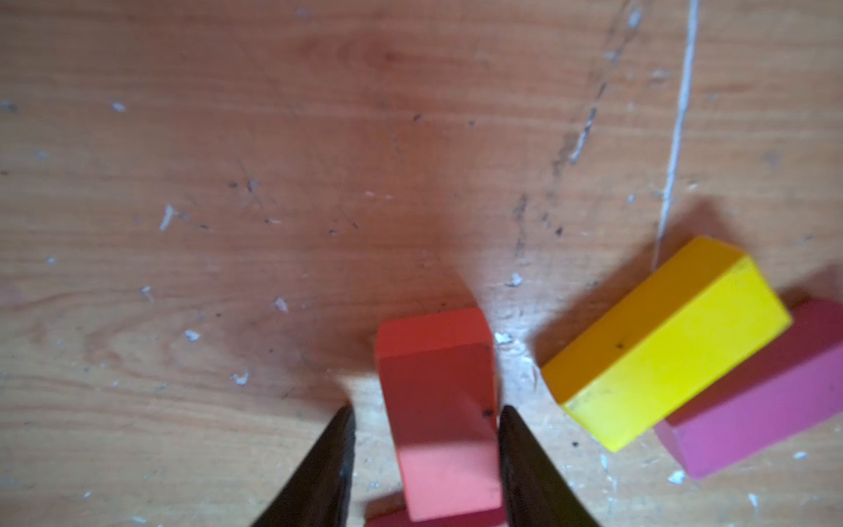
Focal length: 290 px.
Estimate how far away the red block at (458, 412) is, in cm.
7.5
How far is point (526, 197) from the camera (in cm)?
7.5
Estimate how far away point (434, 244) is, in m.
0.08
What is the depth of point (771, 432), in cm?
8.9
